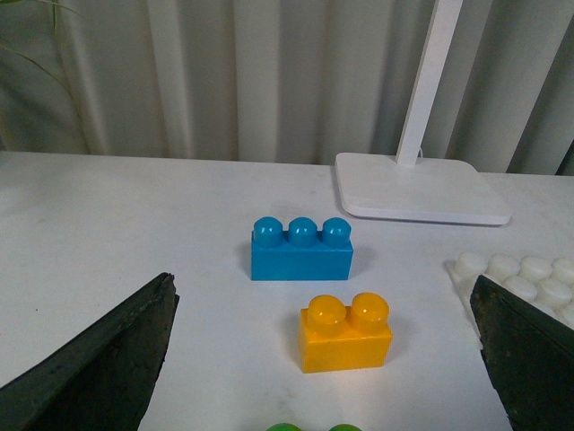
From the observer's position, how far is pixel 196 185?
51.2 centimetres

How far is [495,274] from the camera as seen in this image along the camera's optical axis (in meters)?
0.357

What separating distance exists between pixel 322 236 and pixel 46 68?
55.1 centimetres

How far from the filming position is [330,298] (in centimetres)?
25.6

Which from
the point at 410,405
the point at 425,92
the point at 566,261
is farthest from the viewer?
the point at 425,92

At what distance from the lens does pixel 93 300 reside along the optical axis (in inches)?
12.79

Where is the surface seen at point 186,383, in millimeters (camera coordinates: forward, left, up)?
(260, 74, -119)

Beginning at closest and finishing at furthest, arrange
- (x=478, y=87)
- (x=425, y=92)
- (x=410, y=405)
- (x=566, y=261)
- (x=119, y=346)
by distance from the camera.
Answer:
(x=119, y=346) → (x=410, y=405) → (x=566, y=261) → (x=425, y=92) → (x=478, y=87)

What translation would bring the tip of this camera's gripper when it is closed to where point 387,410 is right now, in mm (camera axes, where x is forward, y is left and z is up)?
(147, -60, -115)

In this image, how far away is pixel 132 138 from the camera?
2.073 ft

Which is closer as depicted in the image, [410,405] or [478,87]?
[410,405]

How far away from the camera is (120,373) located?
0.241 feet

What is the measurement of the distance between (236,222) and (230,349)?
0.183 metres

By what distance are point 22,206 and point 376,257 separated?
0.440m

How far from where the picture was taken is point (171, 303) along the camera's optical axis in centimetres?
9.6

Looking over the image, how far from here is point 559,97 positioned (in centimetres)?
57.6

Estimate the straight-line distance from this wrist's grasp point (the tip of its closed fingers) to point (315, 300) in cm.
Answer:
16.0

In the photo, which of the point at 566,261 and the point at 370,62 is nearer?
the point at 566,261

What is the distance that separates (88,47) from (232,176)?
28.8 cm

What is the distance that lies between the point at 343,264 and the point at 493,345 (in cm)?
25.6

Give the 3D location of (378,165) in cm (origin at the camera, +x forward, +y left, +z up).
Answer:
(54.7, -14.0, 8.4)

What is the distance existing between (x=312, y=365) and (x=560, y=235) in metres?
0.384

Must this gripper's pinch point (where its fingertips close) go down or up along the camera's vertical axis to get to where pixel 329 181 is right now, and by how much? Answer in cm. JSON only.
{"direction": "up", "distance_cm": 7.7}

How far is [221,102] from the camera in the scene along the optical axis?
0.616 metres

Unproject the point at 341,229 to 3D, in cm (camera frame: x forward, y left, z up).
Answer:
(33.2, -5.1, -0.8)

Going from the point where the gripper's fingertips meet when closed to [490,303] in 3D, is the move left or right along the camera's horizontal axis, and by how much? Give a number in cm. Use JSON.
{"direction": "right", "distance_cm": 4.2}

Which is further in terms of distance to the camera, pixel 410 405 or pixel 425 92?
pixel 425 92
